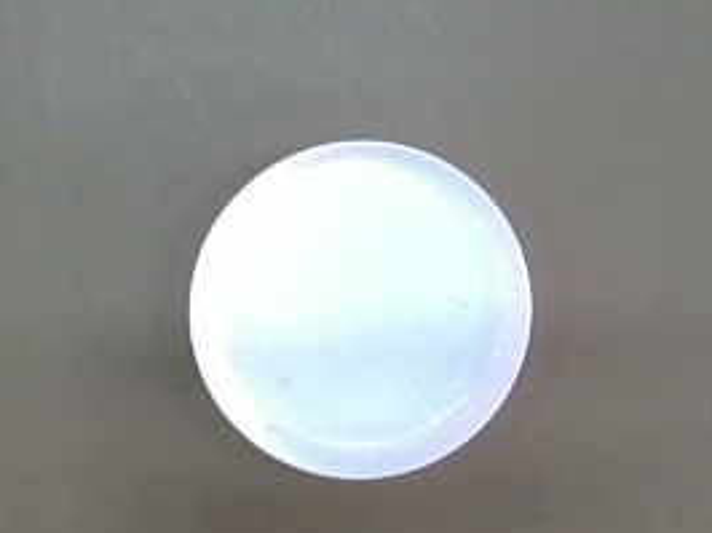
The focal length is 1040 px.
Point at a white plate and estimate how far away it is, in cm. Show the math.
Pixel: (362, 309)
Opposite edges: (206, 387), (515, 233)
Size in pixels = √((515 - 206)² + (387 - 233)²) = 345 px
True size ≈ 18.6 cm
Depth = focal length × true size / size in pixels = 1040 × 18.6 / 345 = 56.1 cm
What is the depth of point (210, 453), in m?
0.594
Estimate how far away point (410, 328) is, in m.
0.573
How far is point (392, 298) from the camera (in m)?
0.570
